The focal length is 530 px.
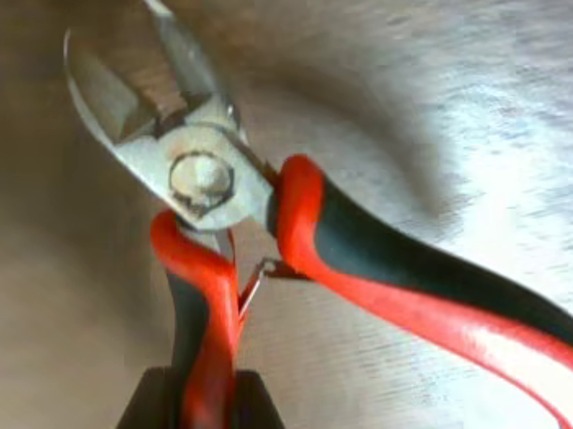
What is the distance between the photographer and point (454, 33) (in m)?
0.091

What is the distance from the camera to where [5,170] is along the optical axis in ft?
0.300

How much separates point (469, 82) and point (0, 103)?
0.081 meters

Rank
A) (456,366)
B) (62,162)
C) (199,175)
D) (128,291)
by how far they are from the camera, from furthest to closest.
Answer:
(456,366), (128,291), (62,162), (199,175)

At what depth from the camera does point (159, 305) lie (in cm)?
11.8

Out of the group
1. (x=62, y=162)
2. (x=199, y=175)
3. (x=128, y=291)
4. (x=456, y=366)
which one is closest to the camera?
(x=199, y=175)

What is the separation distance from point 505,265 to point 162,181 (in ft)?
0.278

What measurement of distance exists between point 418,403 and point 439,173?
0.248ft

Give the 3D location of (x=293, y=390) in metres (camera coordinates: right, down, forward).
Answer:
(0.001, 0.046, 0.143)

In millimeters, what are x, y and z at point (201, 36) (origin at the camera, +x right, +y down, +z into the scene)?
(-14, -29, 84)

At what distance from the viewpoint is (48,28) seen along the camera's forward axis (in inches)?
3.08

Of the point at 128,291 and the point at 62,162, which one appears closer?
the point at 62,162

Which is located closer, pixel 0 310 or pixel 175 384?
pixel 175 384

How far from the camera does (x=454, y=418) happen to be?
16.1cm

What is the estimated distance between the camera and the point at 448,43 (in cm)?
9.2

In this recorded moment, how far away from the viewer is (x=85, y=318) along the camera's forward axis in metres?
0.117

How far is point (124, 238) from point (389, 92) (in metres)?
0.058

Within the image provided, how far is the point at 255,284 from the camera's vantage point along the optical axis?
4.43 inches

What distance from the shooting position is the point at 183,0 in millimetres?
80

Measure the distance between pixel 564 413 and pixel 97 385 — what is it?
101mm

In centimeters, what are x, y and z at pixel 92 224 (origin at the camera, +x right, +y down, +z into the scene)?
(-3.9, 0.2, 10.2)

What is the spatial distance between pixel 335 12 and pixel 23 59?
0.051m

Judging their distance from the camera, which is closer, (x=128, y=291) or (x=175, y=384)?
(x=175, y=384)
